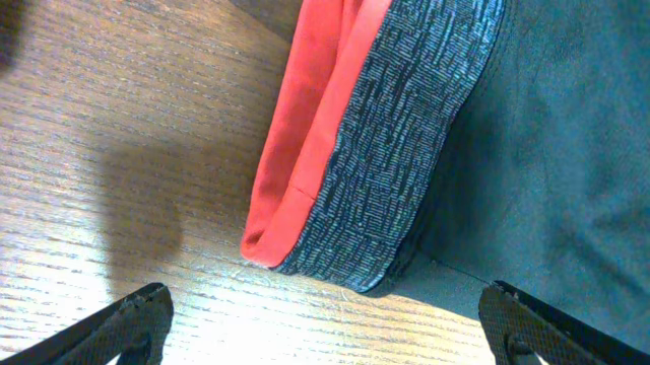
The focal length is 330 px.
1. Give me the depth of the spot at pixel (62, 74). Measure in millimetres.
102mm
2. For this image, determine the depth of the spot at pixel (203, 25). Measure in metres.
0.11m
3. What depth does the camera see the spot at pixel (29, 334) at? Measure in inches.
4in
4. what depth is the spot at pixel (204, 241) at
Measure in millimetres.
117mm
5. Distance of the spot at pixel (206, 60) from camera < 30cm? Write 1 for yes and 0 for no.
1
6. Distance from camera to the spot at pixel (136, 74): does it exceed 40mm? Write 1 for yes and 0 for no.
1
